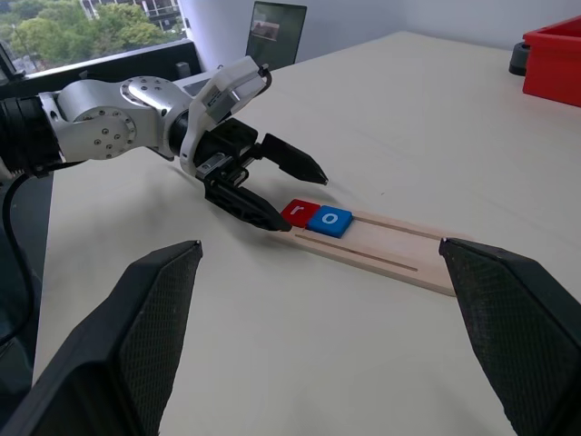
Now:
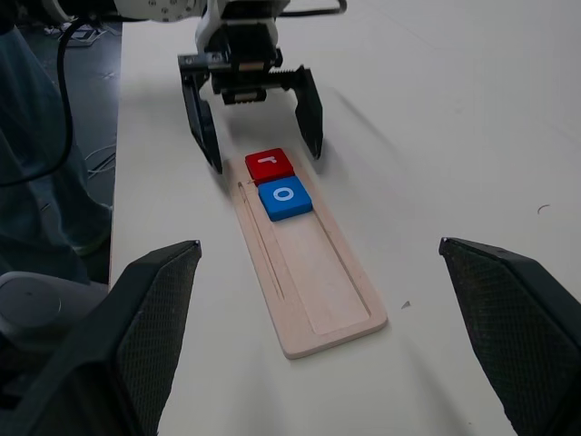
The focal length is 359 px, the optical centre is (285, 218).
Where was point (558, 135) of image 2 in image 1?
[487, 190]
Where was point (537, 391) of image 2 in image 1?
on the gripper
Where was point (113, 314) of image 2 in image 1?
on the gripper
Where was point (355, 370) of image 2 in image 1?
out of view
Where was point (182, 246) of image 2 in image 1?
on the gripper
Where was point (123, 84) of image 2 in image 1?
[58, 224]
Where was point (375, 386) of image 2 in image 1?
out of view
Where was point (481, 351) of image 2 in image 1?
on the gripper
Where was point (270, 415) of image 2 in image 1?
out of view
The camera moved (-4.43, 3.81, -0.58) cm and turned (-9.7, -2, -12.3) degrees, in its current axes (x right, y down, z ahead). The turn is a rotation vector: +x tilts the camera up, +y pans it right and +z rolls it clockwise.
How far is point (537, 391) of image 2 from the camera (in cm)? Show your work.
Match in image 1: it moves with the camera, so can't triangulate
Depth by eye: about 6.5 cm
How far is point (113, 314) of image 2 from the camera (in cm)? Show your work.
Match in image 1: it moves with the camera, so can't triangulate
Depth by eye: about 6.2 cm
